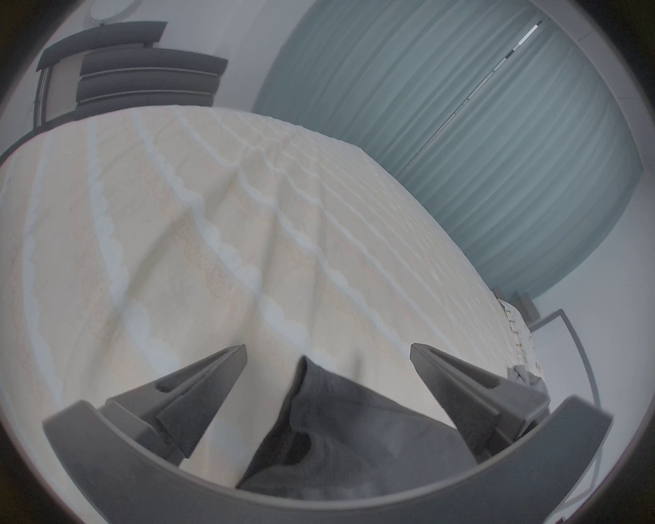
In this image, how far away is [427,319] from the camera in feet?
0.772

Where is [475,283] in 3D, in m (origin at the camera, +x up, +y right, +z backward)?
(-0.097, 0.681, -0.661)

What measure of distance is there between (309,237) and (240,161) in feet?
0.494

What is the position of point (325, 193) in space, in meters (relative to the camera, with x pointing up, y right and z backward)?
(0.113, -0.001, -0.282)

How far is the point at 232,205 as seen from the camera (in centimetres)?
15.6

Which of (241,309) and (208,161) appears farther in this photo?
(208,161)

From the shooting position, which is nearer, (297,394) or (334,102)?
(297,394)

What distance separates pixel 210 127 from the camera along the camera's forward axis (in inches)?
8.91

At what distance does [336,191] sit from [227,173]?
0.193 meters

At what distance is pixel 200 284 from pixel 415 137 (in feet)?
4.866

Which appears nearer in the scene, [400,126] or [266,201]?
[266,201]

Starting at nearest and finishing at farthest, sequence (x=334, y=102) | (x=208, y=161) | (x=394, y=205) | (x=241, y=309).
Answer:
(x=241, y=309) → (x=208, y=161) → (x=394, y=205) → (x=334, y=102)

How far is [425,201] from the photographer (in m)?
1.193

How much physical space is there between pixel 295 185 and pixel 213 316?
21.0 cm

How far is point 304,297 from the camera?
0.143 metres

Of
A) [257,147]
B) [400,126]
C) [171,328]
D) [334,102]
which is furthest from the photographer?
[334,102]

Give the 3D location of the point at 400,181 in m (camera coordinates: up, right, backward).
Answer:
(0.615, 0.559, -1.213)

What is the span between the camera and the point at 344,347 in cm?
13.7

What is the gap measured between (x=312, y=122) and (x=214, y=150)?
1.562m

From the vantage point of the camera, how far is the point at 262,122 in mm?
367

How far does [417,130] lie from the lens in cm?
99.5

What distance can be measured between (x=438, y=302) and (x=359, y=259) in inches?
7.73

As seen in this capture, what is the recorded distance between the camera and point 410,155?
3.597 ft
